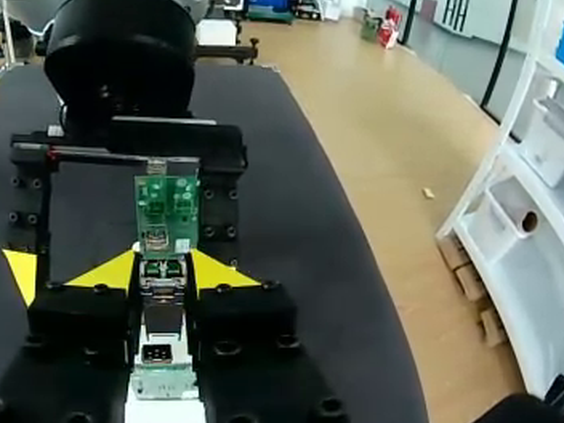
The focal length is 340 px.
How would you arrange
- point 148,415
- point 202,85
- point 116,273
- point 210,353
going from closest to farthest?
point 210,353 < point 116,273 < point 148,415 < point 202,85

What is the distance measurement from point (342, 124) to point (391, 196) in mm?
636

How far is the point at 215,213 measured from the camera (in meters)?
0.16

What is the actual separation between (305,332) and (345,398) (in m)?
0.09

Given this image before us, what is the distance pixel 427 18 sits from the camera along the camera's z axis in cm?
339.0

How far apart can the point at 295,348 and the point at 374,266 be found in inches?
14.76

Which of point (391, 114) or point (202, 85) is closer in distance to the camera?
point (202, 85)

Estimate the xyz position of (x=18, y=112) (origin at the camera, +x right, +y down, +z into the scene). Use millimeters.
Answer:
(-480, -166, 466)

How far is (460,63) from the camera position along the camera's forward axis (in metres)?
3.14

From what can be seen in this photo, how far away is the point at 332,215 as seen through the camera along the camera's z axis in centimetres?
48.5

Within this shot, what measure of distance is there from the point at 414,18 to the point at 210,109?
13.531 ft

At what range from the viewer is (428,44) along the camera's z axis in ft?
11.51

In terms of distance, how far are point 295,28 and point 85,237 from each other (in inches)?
142.34

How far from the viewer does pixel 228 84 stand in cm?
69.1

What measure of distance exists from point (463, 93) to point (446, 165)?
1.56 meters

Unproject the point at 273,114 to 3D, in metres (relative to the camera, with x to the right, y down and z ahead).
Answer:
(-0.014, -0.185, 0.635)

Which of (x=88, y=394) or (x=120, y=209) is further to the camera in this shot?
(x=120, y=209)

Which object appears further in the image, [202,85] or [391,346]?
[202,85]

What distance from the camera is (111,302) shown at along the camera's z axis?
0.08 m

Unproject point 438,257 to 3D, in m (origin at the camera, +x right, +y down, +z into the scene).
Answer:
(0.759, 0.251, 1.498)

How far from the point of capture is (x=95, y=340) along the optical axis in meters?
0.07

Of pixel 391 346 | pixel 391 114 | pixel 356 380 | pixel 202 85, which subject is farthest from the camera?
pixel 391 114

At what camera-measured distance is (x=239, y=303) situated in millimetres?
86
